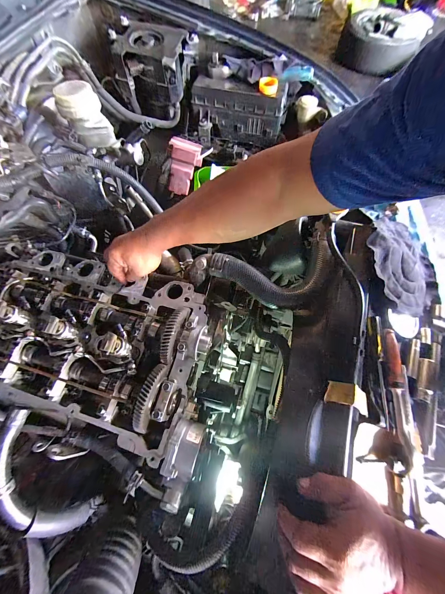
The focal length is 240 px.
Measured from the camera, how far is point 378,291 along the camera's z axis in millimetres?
387

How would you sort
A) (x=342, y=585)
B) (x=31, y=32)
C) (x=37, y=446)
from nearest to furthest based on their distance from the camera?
(x=342, y=585), (x=37, y=446), (x=31, y=32)

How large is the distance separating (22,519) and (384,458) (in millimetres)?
453

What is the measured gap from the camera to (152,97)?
60.8 centimetres

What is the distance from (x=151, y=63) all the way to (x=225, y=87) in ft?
0.566

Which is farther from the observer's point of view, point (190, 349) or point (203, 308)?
point (203, 308)

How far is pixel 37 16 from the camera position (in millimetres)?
485

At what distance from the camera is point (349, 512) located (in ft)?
0.822

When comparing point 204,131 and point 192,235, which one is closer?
point 192,235

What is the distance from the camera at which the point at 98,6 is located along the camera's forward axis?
57.9 centimetres

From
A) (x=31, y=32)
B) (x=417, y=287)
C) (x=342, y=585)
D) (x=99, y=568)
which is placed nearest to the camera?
(x=342, y=585)

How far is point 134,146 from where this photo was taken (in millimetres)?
548

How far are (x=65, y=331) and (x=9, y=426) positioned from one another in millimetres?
142

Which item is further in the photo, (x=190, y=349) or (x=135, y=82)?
(x=135, y=82)

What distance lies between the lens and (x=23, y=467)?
1.359 ft

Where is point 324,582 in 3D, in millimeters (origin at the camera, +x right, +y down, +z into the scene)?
(101, 283, 237)

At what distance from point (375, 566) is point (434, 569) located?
50 millimetres

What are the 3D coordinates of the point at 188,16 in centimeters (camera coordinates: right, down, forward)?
(-7.8, -64.5, 54.9)

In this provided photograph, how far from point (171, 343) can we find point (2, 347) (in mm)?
330

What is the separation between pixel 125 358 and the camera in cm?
37.9

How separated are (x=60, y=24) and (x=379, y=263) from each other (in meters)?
0.829

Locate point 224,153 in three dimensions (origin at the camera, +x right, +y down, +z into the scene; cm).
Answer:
(0.5, -38.4, 64.0)

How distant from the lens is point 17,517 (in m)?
0.278
